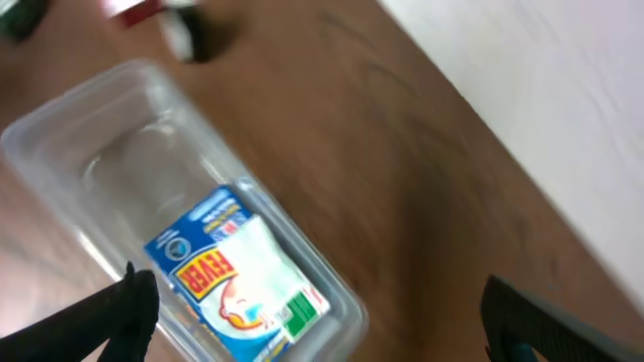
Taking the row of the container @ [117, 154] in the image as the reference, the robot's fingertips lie below it.
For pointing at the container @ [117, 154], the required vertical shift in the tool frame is down.
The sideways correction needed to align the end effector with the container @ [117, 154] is 0.22 m left.
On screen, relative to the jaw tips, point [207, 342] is lower.
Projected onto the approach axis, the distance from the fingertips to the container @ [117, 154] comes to 0.25 m.
